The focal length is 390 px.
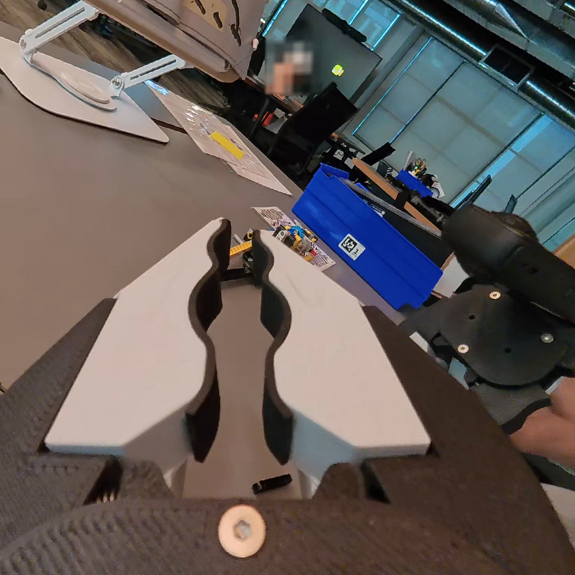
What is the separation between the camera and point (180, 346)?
8.2 cm

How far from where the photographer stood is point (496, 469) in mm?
67

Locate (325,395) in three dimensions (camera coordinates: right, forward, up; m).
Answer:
(0.006, 0.075, -0.020)

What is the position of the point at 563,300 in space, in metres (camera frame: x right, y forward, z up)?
(0.137, 0.213, -0.005)

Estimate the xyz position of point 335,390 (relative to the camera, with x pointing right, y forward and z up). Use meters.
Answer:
(0.008, 0.076, -0.019)

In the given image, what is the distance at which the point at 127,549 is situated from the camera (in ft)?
0.159

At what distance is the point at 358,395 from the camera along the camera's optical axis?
0.076 m

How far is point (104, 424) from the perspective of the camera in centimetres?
6.6

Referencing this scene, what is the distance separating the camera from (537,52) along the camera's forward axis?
4.773 meters

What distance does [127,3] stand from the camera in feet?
1.115

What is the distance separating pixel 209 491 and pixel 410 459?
0.579ft

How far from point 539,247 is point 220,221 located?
0.147 meters

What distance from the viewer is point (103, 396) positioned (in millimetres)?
70

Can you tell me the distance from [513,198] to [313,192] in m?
3.030

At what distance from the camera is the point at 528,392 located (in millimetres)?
227

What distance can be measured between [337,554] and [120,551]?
0.088ft
